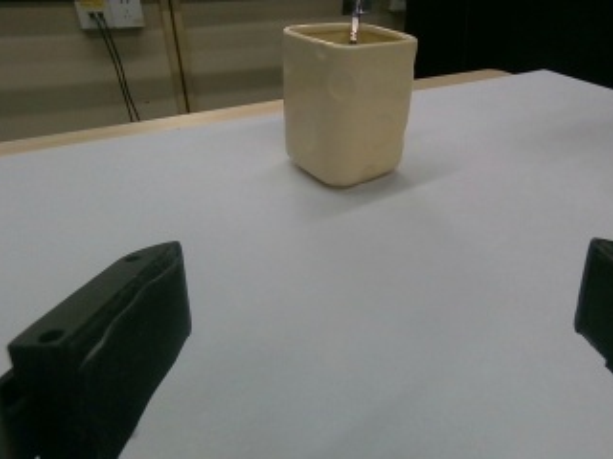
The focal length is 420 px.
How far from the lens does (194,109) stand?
152.2 centimetres

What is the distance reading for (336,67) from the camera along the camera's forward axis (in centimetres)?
27.3

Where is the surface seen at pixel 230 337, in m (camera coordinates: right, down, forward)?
(-0.037, 0.054, 0.211)

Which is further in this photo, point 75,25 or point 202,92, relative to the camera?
point 202,92

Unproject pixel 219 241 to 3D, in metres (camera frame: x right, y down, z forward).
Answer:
(-0.056, 0.008, 0.276)

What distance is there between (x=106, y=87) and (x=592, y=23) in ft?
4.541

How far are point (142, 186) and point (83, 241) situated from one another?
7.3cm

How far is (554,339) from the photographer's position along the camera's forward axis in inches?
8.06

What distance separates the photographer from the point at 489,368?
7.56 inches

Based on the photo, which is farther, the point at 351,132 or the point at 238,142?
the point at 238,142

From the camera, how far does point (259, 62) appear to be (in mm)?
1556

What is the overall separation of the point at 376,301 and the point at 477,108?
0.372 m

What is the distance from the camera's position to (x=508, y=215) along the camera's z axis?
0.987ft

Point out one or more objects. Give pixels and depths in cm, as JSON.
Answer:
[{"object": "cream-coloured square ceramic cup", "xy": [351, 100], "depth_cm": 28.4}]

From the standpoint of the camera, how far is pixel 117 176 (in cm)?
34.9

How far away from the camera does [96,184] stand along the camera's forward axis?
339 mm

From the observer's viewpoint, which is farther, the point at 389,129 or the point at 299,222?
the point at 389,129

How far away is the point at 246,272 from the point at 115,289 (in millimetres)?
179
